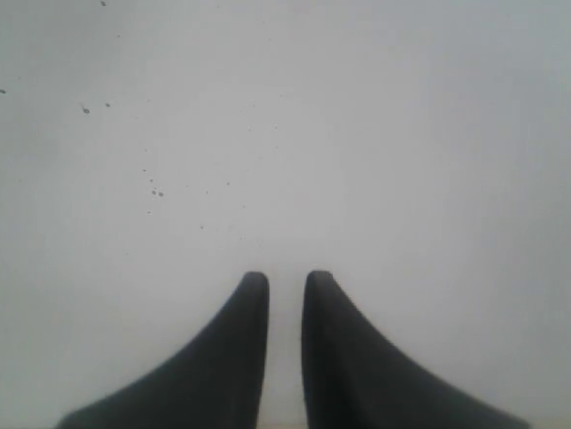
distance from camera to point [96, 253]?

0.611 m.

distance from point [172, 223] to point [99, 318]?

0.153 m.

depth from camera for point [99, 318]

0.624 m.

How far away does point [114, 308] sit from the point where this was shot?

0.623 m.

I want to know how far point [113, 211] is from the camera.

0.603 m.

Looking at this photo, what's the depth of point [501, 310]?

0.670 m.

